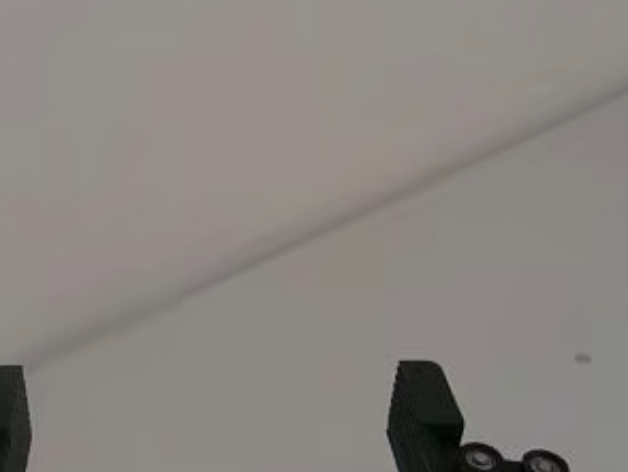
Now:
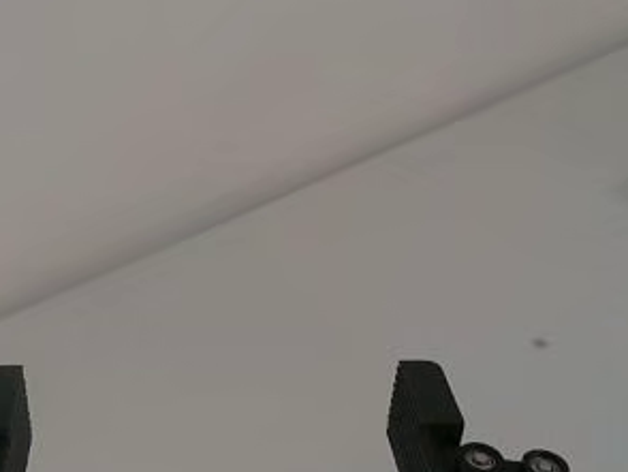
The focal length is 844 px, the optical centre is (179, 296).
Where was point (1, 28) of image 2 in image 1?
[41, 81]
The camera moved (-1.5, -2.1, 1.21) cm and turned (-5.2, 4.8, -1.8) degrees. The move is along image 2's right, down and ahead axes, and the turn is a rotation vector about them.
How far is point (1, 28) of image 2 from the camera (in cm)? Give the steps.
Match in image 1: (41, 81)
Lens distortion: small
Without the rotation = (41, 81) rotated by (5.2, -4.8, 1.8) degrees = (-29, -13)
Parallax in y = -13 - 28 = -41 px
Pixels from centre = -13 - 296 = -309 px
Depth = (focal length * move down - pixels from centre * move ahead) / parallax = (844 * (-2.1) - (-309) * 1.21) / (-41) = (-1772.4 - (-373.89)) / (-41) = -1398.51 / (-41) = 34.1 cm
